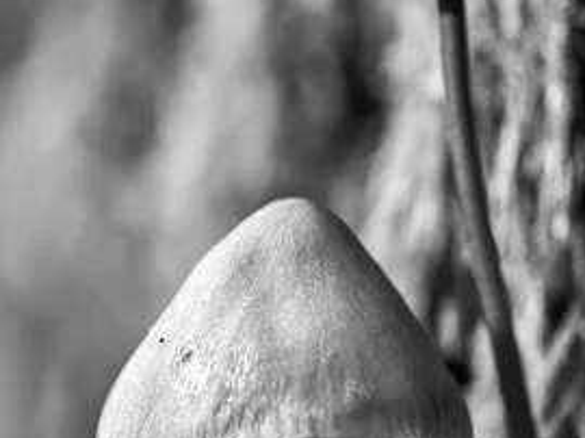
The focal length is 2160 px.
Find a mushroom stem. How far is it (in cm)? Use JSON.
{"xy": [514, 417], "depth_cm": 11.1}
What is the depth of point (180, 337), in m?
0.101
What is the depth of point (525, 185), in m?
0.133
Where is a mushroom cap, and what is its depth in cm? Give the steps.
Location: (280, 363)
Endpoints: (102, 410), (419, 328)
Size in the image = √((419 - 102)² + (410 - 328)²) = 327 px
Real size ≈ 1.5 cm
Depth = focal length × real size / size in the image = 2160 × 1.5 / 327 = 9.9 cm
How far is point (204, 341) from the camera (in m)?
0.099
